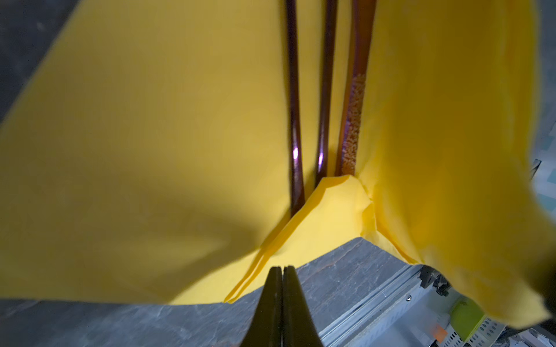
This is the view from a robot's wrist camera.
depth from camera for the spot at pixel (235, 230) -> 95 mm
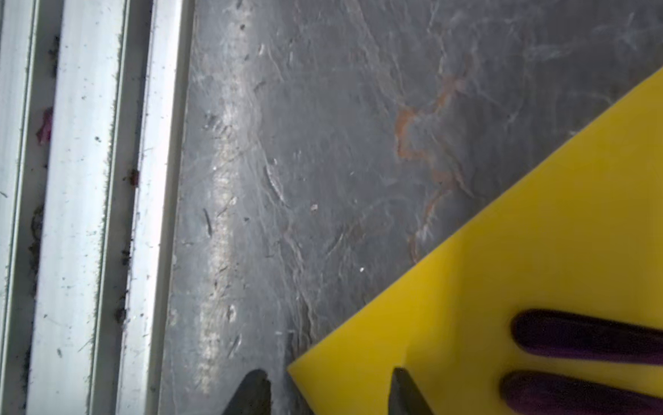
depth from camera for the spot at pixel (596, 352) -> 109 mm
